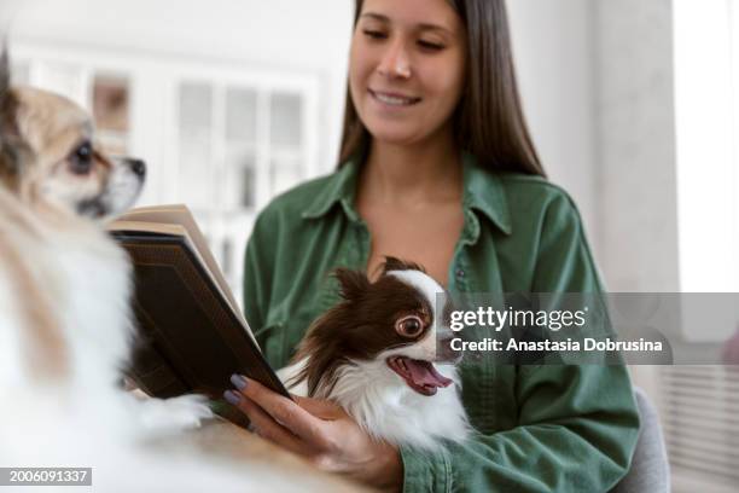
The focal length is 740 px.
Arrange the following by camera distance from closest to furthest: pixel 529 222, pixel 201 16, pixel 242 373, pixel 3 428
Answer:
pixel 3 428, pixel 242 373, pixel 529 222, pixel 201 16

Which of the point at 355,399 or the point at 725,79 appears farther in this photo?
the point at 725,79

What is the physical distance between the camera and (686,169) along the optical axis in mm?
2521

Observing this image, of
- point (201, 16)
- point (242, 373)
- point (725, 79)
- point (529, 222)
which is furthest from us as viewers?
point (201, 16)

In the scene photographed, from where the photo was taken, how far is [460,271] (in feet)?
2.56

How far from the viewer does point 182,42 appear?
9.74 feet

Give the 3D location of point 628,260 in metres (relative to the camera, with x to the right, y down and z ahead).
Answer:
(1.00, 0.05, 2.86)

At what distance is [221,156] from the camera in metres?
2.99

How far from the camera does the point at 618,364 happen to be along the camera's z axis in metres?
0.75

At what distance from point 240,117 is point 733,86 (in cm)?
185

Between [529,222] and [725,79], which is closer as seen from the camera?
[529,222]

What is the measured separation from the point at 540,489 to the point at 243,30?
8.89 feet

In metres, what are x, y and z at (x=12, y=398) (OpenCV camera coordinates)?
(-0.20, 0.09, 0.42)

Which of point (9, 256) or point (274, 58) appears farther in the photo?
point (274, 58)

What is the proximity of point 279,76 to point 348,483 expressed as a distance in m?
2.73

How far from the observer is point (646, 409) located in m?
0.84

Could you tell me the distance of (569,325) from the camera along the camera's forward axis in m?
0.70

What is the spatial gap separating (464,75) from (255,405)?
1.55 feet

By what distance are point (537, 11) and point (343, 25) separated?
860mm

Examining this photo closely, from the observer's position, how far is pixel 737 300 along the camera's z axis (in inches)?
39.2

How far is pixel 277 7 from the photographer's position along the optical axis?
3115 millimetres

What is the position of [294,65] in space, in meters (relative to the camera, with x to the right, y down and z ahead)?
(-0.32, -0.76, 3.12)

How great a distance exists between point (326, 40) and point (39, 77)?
2590mm
